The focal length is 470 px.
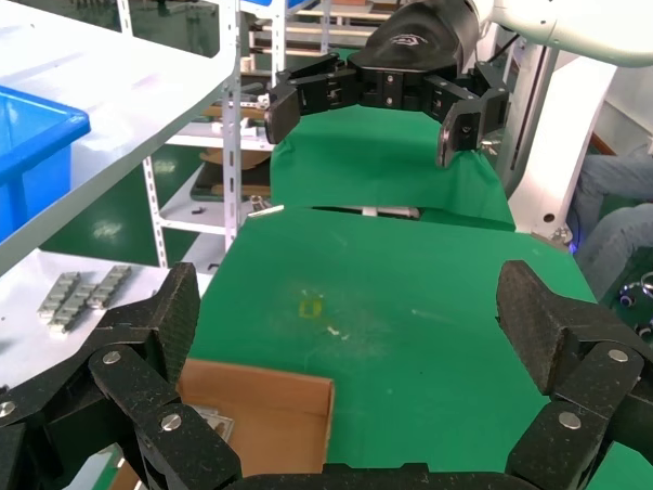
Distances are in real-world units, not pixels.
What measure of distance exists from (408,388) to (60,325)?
58.2 centimetres

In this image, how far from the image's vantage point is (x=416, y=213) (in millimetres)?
1445

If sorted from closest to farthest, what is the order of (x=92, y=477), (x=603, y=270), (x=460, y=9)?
(x=460, y=9), (x=92, y=477), (x=603, y=270)

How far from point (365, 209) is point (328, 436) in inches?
41.09

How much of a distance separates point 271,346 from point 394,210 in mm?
914

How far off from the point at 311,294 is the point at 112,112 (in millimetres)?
371

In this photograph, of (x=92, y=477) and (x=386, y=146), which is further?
(x=386, y=146)

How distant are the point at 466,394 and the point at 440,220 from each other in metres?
0.864

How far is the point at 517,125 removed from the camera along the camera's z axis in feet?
6.161

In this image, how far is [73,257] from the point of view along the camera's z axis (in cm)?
96.2

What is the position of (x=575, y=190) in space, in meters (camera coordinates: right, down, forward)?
(1.032, -0.227, 1.973)

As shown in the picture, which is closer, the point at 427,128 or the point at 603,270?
the point at 427,128

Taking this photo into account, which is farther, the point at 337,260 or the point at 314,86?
the point at 337,260

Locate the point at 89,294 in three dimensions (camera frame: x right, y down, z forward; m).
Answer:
(-0.434, 0.090, 0.848)

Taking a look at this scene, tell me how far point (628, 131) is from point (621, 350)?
12.549ft

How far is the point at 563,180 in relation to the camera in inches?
74.98

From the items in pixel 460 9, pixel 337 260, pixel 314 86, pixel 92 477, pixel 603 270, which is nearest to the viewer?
pixel 314 86

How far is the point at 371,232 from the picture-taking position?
880 mm

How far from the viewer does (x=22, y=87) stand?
53.0 cm

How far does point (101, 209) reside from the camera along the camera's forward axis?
237.5cm

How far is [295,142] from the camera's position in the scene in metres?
1.380

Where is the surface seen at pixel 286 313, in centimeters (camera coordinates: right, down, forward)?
(-5.8, 9.9, 67.9)

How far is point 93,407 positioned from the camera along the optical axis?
9.8 centimetres
